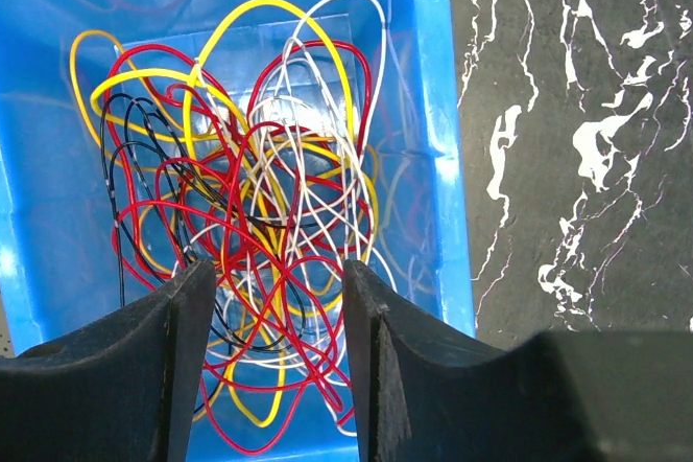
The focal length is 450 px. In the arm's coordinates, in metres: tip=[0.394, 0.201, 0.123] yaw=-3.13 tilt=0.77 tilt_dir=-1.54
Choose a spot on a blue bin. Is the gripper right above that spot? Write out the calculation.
Blue bin: pixel (17, 6)
Spot straight below the gripper: (284, 233)
Offset right in the picture ~ -0.086 m
Offset up in the picture ~ 0.088 m
Picture right, in the arm's axes = (cos(yaw), sin(yaw)) = (cos(-3.13), sin(-3.13)) = (-1.000, -0.012)
Picture up, in the arm's axes = (-sin(yaw), cos(yaw)) = (0.012, -1.000)
Move = offset right * picture right + offset up * picture up = -0.086 * (-1.000, -0.012) + 0.088 * (0.012, -1.000) = (0.087, -0.087) m
Goal = tip + move = (0.394, 0.201) + (0.087, -0.087) = (0.481, 0.114) m
Length of the move = sqrt(0.087**2 + (-0.087)**2) = 0.123 m
Lined up (within 0.02 m)? 0.123 >= 0.02, so no
